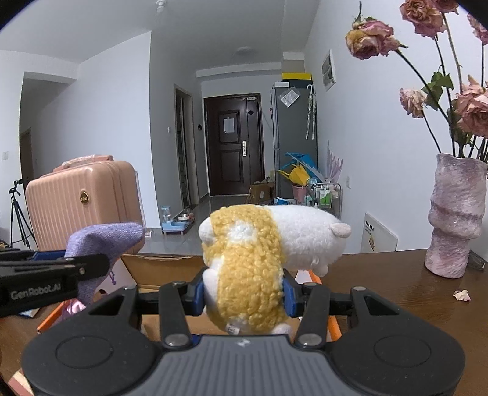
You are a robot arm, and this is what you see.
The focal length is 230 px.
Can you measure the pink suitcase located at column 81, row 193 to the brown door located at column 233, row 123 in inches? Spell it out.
One hundred seventy-four inches
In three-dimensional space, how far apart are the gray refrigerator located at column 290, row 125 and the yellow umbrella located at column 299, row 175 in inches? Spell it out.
Twenty-eight inches
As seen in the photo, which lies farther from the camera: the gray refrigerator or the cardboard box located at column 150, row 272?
The gray refrigerator
